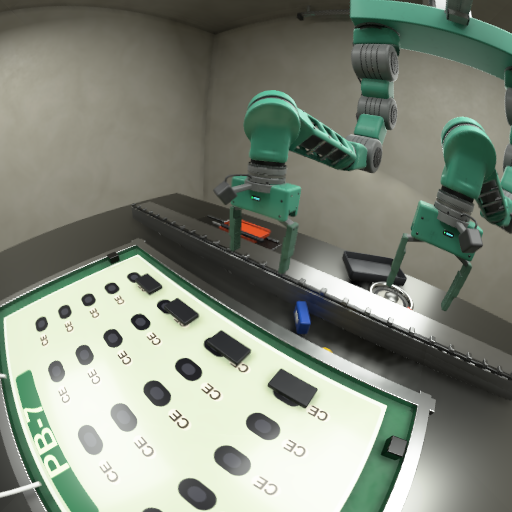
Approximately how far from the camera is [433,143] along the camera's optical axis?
128.6 cm

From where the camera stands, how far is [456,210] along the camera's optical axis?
22.2 cm

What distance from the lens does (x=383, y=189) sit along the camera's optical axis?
1709mm

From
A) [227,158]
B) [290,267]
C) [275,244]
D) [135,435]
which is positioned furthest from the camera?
[227,158]

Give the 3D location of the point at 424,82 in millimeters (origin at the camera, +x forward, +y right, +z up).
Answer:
(1099, 1362, 1402)

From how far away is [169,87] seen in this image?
1.949 metres

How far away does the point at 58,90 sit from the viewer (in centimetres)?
106.0

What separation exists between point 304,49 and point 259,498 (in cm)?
269.0

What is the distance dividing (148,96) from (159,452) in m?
2.725

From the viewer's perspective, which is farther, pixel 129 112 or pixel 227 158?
pixel 227 158

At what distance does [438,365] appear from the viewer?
30.0 centimetres

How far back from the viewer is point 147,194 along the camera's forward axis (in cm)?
236.1

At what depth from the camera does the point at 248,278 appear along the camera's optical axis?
1.712 feet

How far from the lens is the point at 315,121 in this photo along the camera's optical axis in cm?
36.2

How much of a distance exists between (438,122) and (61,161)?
3229mm

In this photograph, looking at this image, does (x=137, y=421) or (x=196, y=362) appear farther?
(x=196, y=362)

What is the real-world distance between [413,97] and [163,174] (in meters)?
2.682

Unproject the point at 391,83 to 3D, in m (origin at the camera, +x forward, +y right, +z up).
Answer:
(0.441, 0.389, 0.496)

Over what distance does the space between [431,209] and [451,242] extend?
58 millimetres

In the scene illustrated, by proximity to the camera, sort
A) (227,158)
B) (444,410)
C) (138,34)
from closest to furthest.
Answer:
(444,410), (138,34), (227,158)

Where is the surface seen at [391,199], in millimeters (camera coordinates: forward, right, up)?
(1695, 1171, 488)

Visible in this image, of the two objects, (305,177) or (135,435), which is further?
(305,177)

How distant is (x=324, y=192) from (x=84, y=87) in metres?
2.533
